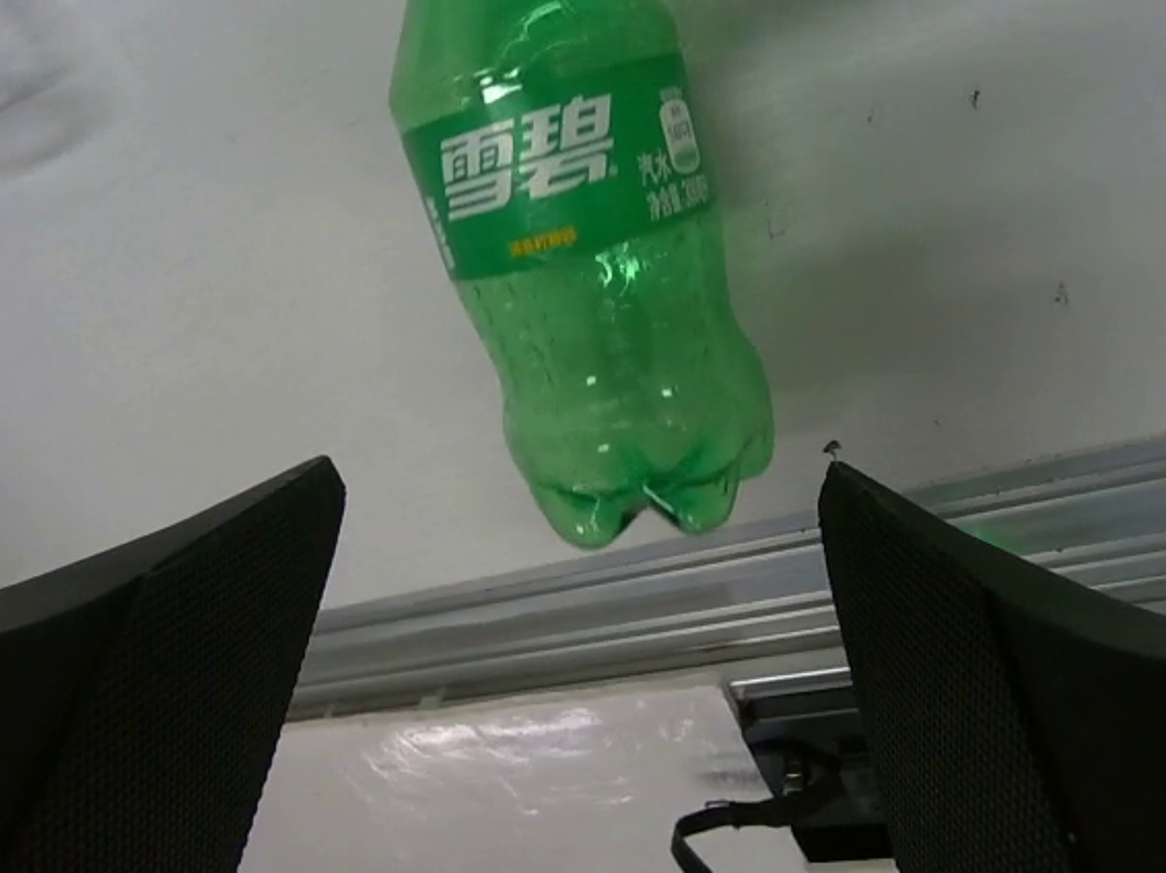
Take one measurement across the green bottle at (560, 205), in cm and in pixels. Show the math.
True size ≈ 5.7 cm
Edges: (437, 237), (708, 167)
Size in pixels = sqrt((708 - 437)^2 + (237 - 167)^2) = 280 px
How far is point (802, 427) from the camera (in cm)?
23.3
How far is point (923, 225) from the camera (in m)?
0.20
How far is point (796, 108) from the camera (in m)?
0.19
